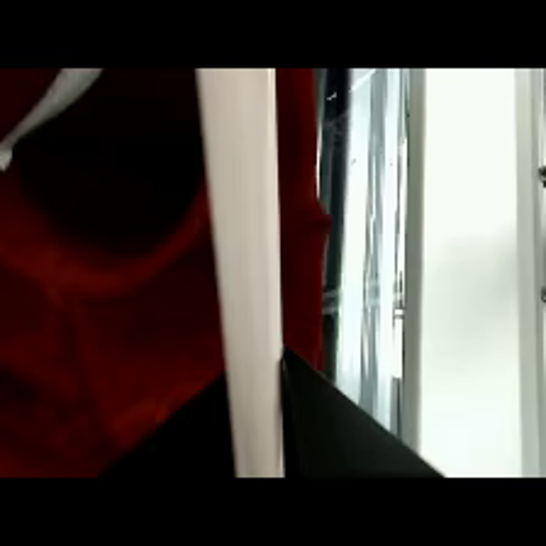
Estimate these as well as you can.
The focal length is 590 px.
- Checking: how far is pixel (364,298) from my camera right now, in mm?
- 297 mm.
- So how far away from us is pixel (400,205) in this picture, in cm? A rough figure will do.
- 31 cm.
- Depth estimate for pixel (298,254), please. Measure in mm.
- 261 mm.
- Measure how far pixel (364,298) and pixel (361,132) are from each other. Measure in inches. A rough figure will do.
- 4 in.
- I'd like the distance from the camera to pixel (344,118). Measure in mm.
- 311 mm.
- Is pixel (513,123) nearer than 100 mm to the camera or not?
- No.
